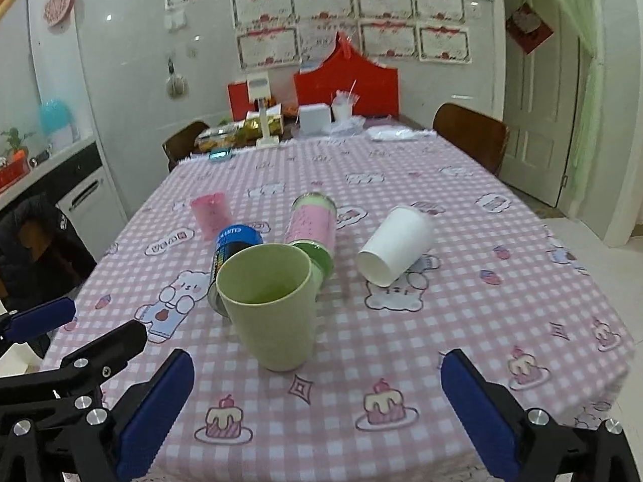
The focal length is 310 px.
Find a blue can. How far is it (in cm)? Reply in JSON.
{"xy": [235, 238], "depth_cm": 37.0}
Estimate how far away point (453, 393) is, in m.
0.10
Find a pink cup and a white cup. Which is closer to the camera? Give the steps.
Pink cup: at (212, 211), depth ≈ 46.1 cm
White cup: at (405, 236), depth ≈ 35.5 cm
Comparison: 35.5 < 46.1
Closer: white cup
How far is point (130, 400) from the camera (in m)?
0.07
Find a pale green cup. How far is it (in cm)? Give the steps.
Location: (268, 286)
Edges: (251, 246), (307, 359)
Span in pixels = √((307 - 251)² + (359 - 246)²) = 126 px
Physical span ≈ 11.6 cm
Distance from the camera = focal length × physical span / span in pixels = 310 × 11.6 / 126 = 28.5 cm
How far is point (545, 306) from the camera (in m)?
0.31
